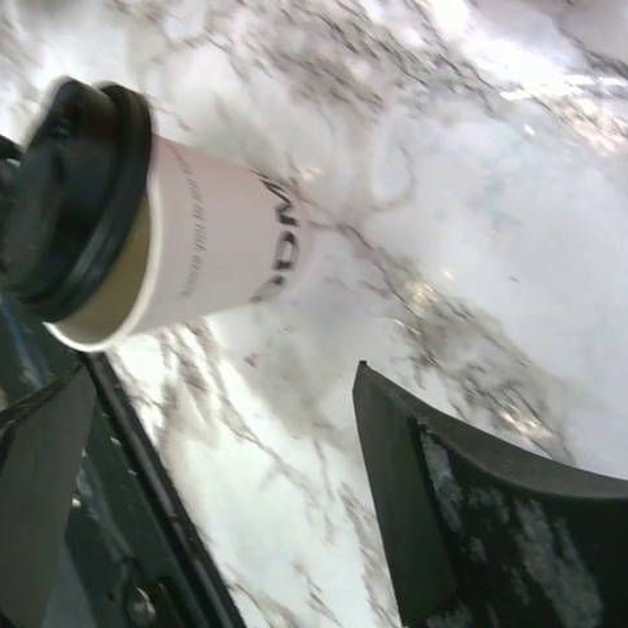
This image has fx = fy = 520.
Prompt: Teleop here, how wide is the takeout coffee cup @ (131, 232) so I can set the jaws? Answer in a sentence.
Response: The real width of the takeout coffee cup @ (131, 232) is roughly 0.100 m.

Prompt: How far off is the black lid from whoever took this picture? Answer in a sentence.
Response: From the lens, the black lid is about 0.153 m away.

Prompt: what's the real distance the takeout coffee cup @ (131, 232) to the black lid @ (71, 203)
Answer in a sentence.
Response: The vector from the takeout coffee cup @ (131, 232) to the black lid @ (71, 203) has a length of 0.020 m.

